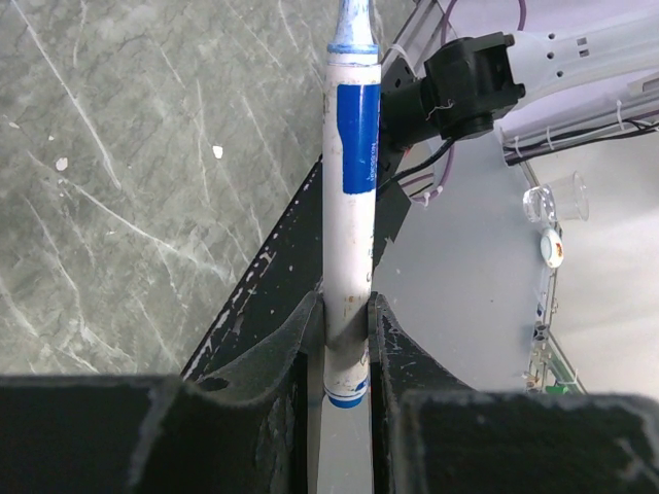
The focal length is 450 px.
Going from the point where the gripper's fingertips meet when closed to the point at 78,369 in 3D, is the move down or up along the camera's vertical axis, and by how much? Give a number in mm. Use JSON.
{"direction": "down", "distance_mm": 50}

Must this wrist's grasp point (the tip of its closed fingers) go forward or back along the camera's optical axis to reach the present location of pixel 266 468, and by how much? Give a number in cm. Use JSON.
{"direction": "back", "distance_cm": 9.0}

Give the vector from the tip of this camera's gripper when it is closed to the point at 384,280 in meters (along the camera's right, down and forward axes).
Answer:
(0.051, 0.016, 0.309)

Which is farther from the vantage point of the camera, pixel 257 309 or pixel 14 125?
pixel 257 309

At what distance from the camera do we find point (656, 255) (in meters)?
1.104

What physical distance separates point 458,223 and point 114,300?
0.444 m

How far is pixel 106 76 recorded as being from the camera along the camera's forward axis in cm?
29.6

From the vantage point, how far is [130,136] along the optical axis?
300 millimetres

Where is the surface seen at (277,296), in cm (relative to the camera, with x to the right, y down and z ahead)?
(-4.1, 4.0, 36.2)

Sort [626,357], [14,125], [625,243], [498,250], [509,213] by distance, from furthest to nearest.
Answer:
[626,357]
[625,243]
[509,213]
[498,250]
[14,125]

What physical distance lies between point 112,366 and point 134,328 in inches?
0.97

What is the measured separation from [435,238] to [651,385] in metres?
1.640

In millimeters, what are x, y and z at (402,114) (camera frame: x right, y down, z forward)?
(77, -140, 465)

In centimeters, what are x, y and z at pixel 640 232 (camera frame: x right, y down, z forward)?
(78.4, -3.8, 104.9)

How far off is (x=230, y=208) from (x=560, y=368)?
683 mm

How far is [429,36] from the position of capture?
626mm

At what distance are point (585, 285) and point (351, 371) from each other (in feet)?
4.625

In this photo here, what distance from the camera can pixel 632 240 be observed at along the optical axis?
1.081 metres

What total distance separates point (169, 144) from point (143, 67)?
5.5 centimetres

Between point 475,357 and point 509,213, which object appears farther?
point 509,213

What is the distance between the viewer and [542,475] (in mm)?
29

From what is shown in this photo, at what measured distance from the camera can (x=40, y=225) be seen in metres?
0.257

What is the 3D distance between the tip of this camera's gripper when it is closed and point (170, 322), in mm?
188

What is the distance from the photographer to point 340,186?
0.117 metres

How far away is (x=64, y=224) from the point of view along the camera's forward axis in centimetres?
26.5

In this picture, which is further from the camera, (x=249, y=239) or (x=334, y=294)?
(x=249, y=239)

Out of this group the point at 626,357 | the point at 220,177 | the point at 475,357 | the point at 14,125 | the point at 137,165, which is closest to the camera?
the point at 14,125
